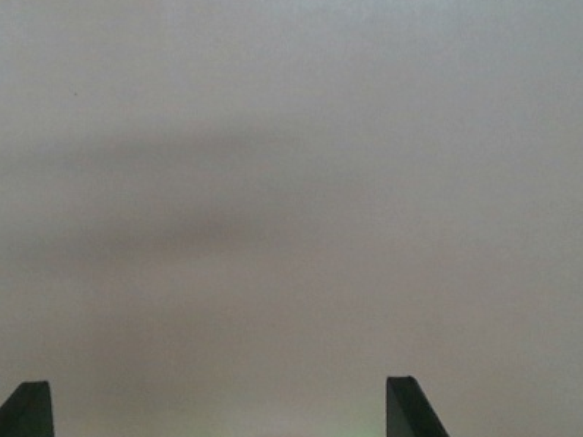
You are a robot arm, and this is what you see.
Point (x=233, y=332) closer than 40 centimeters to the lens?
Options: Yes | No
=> No
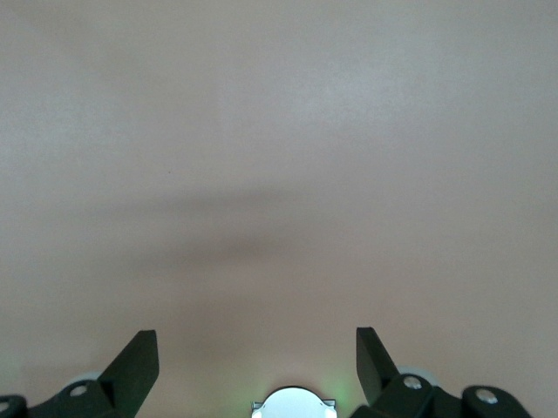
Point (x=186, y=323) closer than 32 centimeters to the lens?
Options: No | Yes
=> No
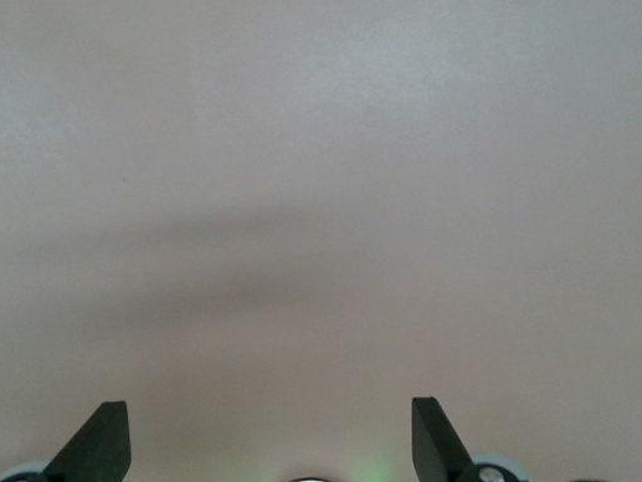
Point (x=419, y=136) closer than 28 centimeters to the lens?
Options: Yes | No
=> No
